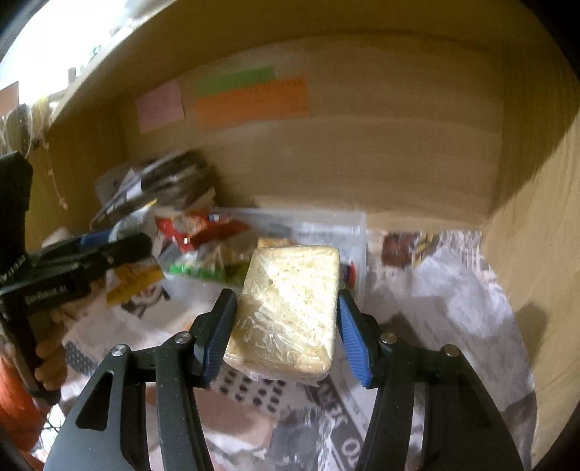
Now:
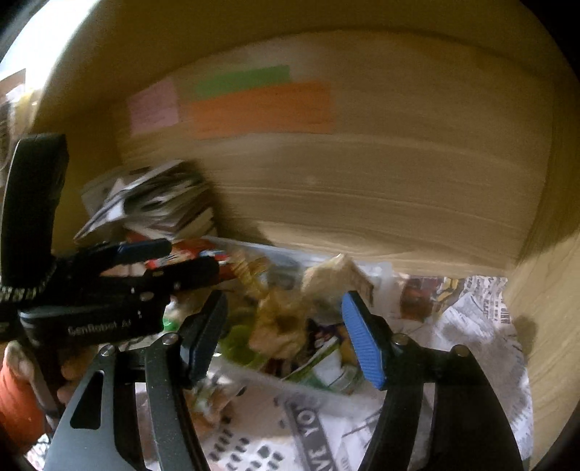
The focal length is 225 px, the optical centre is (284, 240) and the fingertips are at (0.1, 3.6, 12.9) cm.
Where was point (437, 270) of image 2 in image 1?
[413, 225]
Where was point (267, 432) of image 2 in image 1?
[269, 369]
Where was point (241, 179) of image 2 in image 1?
[239, 160]
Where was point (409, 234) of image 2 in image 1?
[384, 196]
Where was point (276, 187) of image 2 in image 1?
[268, 162]
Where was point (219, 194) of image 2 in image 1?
[221, 173]
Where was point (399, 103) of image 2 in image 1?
[364, 89]
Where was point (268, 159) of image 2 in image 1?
[260, 143]
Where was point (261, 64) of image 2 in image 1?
[251, 67]
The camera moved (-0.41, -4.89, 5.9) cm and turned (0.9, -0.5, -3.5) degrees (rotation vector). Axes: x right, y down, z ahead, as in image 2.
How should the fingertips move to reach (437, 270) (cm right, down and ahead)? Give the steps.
In image 1: (413, 225)
Lens distortion: too large to triangulate
Estimated depth ≈ 27.2 cm
Right of the camera ≈ 22.6 cm
Down from the camera ≈ 4.4 cm
From the fingertips = (right, down, depth) - fingertips = (22.6, 4.4, 27.2) - (0.1, 3.6, 12.9) = (22.5, 0.8, 14.3) cm
Is that point where the fingertips would close? no
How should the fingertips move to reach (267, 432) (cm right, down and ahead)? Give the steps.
In image 1: (269, 369)
Lens distortion: too large to triangulate
Estimated depth ≈ 15.1 cm
Right of the camera ≈ -1.6 cm
Down from the camera ≈ 18.0 cm
From the fingertips = (right, down, depth) - fingertips = (-1.6, 18.0, 15.1) - (0.1, 3.6, 12.9) = (-1.7, 14.4, 2.2) cm
Is that point where the fingertips would close? no
